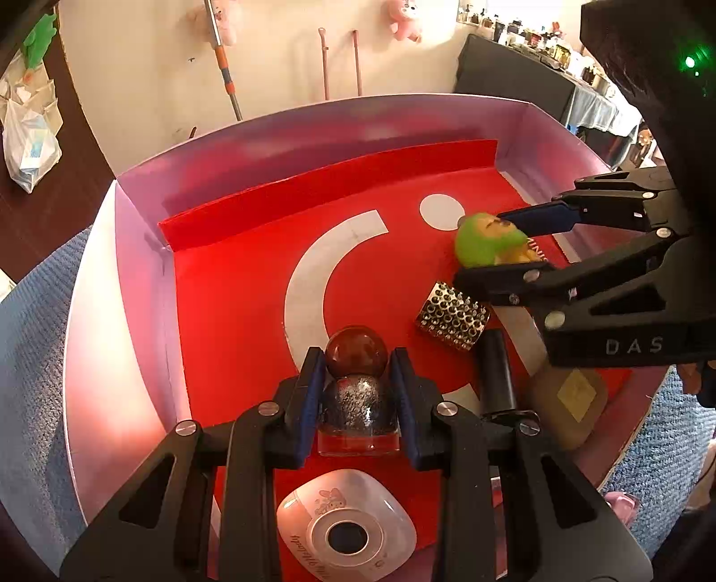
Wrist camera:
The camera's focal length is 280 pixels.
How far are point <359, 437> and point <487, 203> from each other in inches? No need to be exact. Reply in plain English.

Close to 7 in.

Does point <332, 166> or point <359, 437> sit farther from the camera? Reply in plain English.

Farther: point <332, 166>

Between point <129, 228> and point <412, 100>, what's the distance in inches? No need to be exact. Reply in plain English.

That's roughly 7 in.

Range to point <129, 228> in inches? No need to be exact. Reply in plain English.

Depth: 5 in.

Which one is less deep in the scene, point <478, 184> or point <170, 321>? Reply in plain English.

Point <170, 321> sits closer.

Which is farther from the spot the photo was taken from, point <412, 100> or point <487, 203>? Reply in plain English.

It would be point <487, 203>.

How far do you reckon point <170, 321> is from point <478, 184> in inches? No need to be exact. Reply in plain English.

Around 9 in, point to point.

